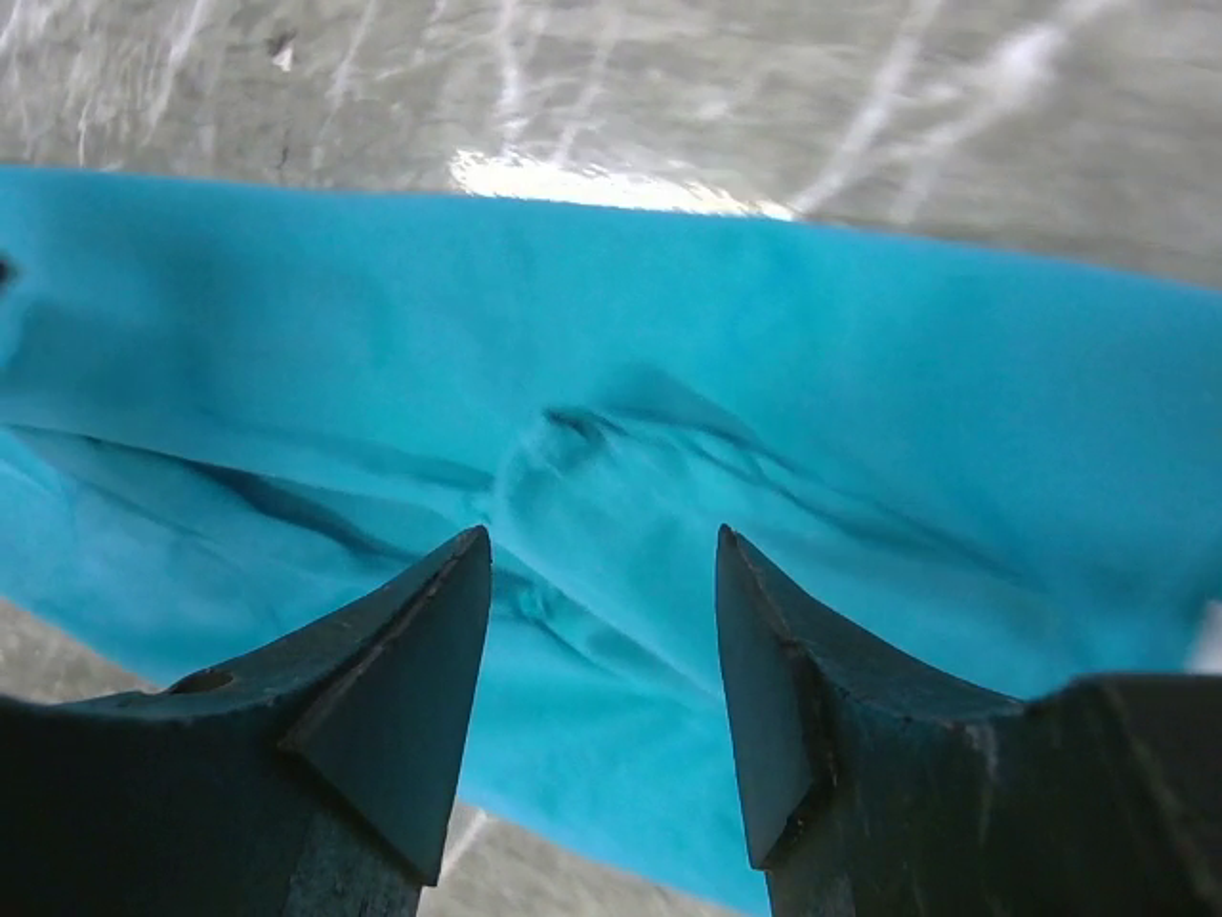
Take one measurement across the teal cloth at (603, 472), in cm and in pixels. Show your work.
True size ≈ 21.1 cm
Opposite edges: (574, 848), (624, 212)
Apparent size = √((624 - 574)² + (848 - 212)²) = 638 px
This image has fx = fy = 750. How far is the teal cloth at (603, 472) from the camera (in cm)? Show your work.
Distance from the camera = focal length · true size / apparent size = 750 · 21.1 / 638 = 24.8 cm
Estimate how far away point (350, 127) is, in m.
0.25
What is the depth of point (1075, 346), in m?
0.18
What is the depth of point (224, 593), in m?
0.30
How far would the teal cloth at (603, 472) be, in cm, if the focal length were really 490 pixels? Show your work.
Distance from the camera = focal length · true size / apparent size = 490 · 21.1 / 638 = 16.2 cm
